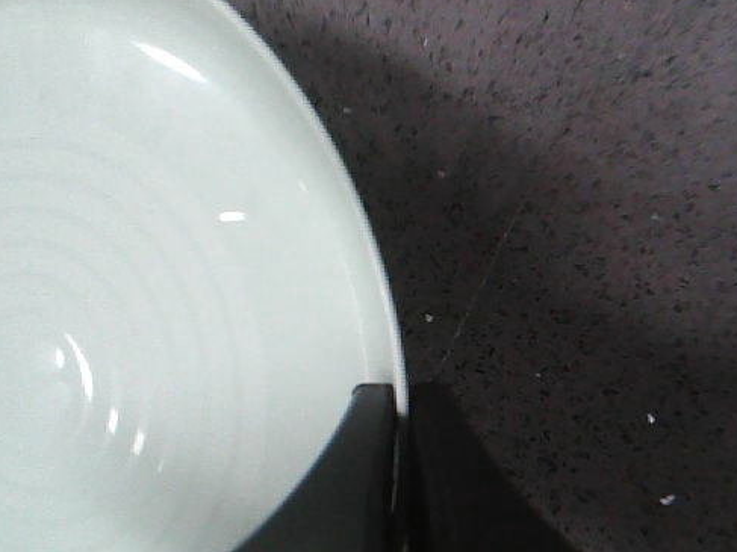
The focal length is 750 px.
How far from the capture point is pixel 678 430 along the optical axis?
0.24m

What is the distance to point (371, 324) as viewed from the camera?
0.13 m

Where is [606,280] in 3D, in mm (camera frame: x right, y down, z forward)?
(78, 1, 242)

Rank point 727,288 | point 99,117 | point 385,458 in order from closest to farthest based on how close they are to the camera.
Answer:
point 385,458
point 99,117
point 727,288

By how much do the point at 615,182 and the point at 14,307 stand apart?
0.592 ft

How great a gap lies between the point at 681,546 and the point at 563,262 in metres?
0.10

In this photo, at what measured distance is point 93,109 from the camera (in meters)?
0.14

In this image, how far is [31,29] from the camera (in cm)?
14.4

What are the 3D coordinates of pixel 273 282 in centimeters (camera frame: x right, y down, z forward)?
(-1.6, 0.1, 13.0)

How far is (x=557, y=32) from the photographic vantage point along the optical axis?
24.6 cm

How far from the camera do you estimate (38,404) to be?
149 mm

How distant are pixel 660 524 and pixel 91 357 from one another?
0.606ft

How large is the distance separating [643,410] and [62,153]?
188 mm

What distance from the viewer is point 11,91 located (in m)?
0.15

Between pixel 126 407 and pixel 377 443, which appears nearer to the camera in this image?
pixel 377 443

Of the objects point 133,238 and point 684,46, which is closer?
point 133,238

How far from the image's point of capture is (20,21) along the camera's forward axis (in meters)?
0.14

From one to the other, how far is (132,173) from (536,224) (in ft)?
0.46

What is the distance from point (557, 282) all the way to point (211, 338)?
0.454 feet

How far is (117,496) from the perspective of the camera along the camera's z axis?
5.61 inches

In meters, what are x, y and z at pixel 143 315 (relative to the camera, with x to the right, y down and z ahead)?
(-0.042, 0.007, 0.143)

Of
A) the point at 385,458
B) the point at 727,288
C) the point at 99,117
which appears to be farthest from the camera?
the point at 727,288
